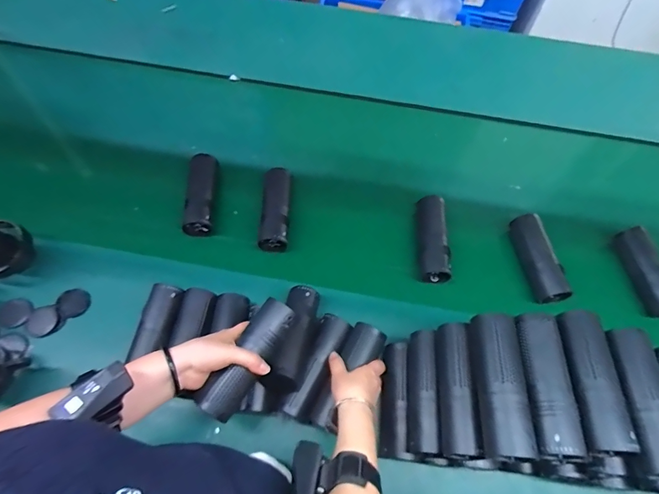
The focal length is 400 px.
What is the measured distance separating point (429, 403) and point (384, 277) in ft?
1.268

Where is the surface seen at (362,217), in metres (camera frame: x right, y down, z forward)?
(0.072, -0.064, 0.879)

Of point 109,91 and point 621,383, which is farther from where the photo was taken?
point 109,91

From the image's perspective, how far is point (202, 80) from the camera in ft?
3.377

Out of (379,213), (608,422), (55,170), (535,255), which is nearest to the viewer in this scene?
(608,422)

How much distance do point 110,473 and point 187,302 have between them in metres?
0.413

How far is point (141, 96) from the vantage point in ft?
3.552

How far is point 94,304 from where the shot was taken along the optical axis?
68.8 centimetres

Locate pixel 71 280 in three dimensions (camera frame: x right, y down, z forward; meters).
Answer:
(-0.461, 0.060, 0.715)

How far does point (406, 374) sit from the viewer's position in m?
0.593

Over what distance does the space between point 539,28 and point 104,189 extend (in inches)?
71.53

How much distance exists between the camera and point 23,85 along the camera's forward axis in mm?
1091

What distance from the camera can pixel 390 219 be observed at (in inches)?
34.54

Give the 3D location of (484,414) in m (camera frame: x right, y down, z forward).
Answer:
(0.177, 0.192, 0.459)

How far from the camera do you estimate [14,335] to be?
66.5cm

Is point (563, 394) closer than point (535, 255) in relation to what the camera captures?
Yes

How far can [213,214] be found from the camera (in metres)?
0.801

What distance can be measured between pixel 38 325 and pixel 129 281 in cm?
15.4

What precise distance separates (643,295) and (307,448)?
65.9cm

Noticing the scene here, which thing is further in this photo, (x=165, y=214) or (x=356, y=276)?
(x=165, y=214)

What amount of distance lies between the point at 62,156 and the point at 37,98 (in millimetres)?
261

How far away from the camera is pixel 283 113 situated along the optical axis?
1.117 meters

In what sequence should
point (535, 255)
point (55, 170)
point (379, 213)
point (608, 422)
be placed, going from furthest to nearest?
point (55, 170)
point (379, 213)
point (535, 255)
point (608, 422)
